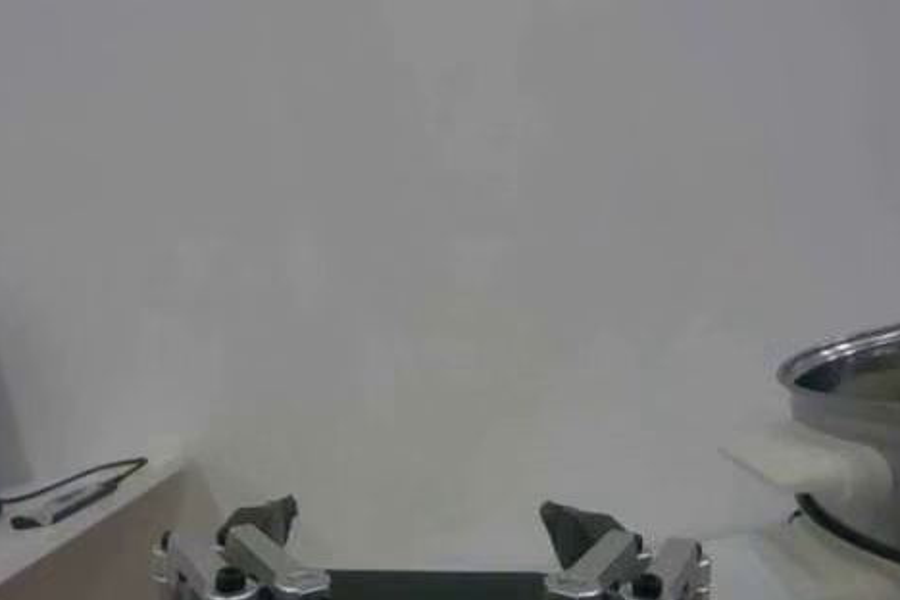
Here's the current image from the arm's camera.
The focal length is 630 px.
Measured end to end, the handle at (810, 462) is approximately 0.074 m.
